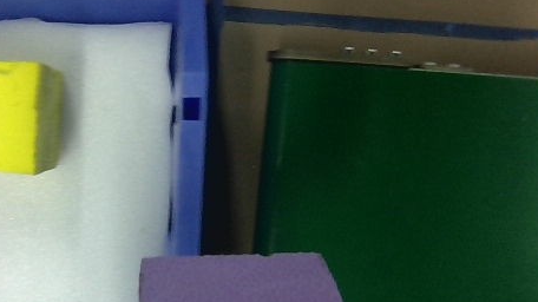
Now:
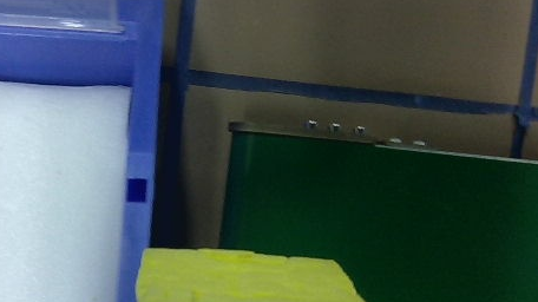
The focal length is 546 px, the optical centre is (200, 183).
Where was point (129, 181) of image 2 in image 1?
moved
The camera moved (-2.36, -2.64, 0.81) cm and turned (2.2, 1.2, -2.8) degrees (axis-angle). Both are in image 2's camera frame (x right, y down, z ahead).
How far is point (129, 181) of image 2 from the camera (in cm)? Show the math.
Match in image 1: it moved, so can't triangulate
Estimated depth ≈ 23.8 cm
